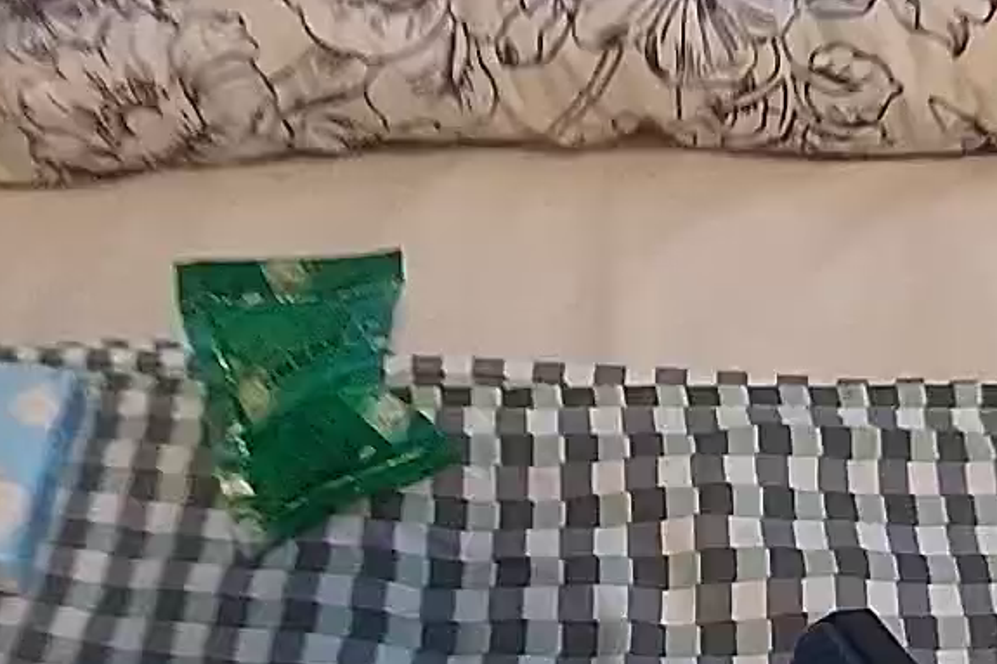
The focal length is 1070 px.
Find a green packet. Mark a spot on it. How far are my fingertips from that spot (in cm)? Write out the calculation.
Where the fingertips would meet: at (356, 596), depth: about 12.9 cm
Green packet: at (286, 344), depth: about 30.7 cm
Forward = object depth - fingertip depth = 30.7 - 12.9 = 17.8 cm
Right of the fingertips: about -1.9 cm
Down from the fingertips: about -2.4 cm
Distance = sqrt(forward^2 + right^2 + down^2) = sqrt(17.8^2 + (-1.9)^2 + (-2.4)^2) = 18.1 cm
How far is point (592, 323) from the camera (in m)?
0.344
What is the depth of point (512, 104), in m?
0.390
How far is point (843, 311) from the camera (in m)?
0.328
